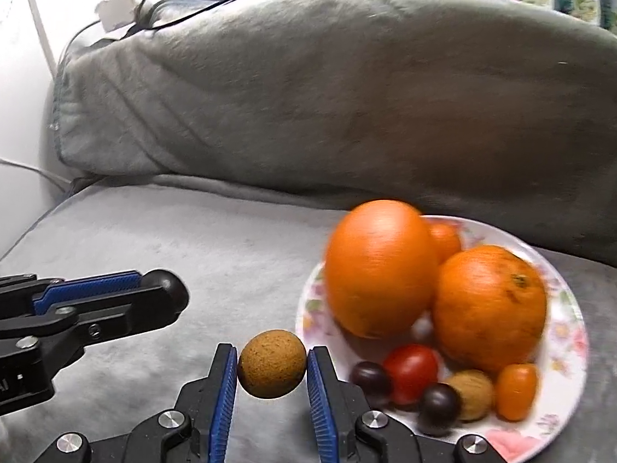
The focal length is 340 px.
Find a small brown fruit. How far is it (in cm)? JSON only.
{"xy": [273, 371], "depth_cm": 11.6}
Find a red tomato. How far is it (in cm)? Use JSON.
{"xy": [411, 372], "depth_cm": 15.1}
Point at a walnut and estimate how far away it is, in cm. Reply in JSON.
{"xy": [474, 394], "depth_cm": 13.5}
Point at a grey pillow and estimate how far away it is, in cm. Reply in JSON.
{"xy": [376, 89], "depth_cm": 20.8}
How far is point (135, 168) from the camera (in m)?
0.408
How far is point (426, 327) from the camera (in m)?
0.193
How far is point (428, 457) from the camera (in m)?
0.068
